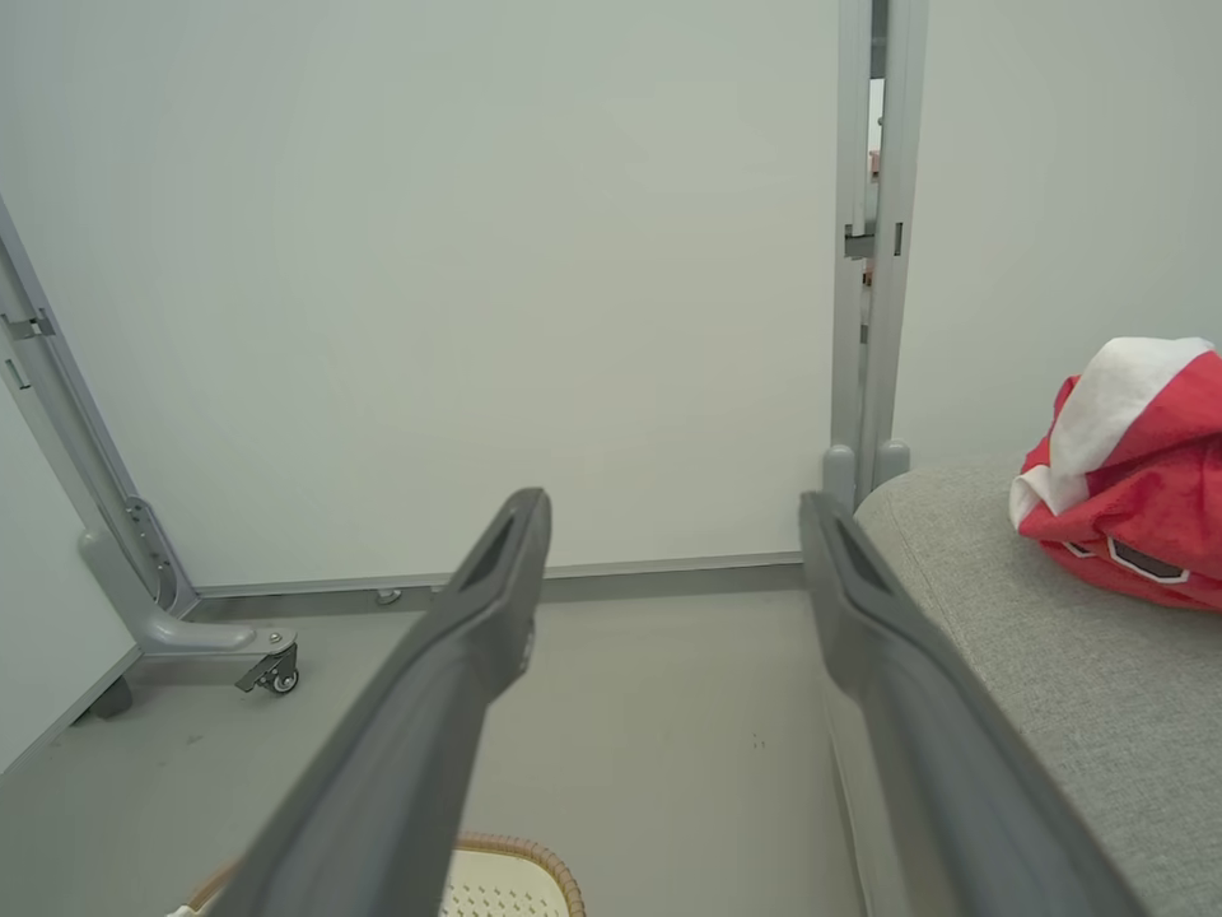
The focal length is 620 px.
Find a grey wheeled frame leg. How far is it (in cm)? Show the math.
Pixel: (169, 638)
Edge pixels: (96, 576), (296, 683)
Span in pixels = sqrt((296 - 96)^2 + (683 - 576)^2) = 227 px
Physical span ≈ 26.4 cm
Distance = focal length * physical span / span in pixels = 620 * 26.4 / 227 = 72.1 cm
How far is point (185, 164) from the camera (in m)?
0.635
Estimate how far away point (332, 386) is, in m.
0.743
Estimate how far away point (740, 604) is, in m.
0.851
